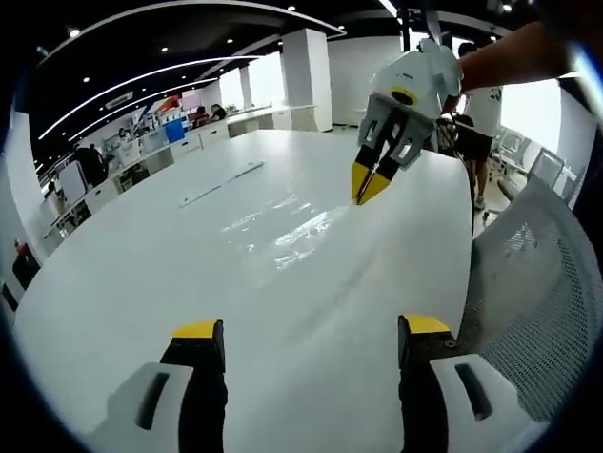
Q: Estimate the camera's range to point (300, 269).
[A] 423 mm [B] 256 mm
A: [B] 256 mm
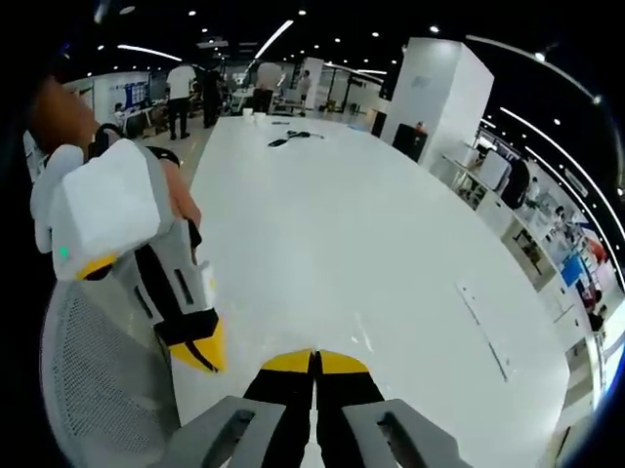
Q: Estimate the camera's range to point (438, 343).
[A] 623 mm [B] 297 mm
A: [B] 297 mm
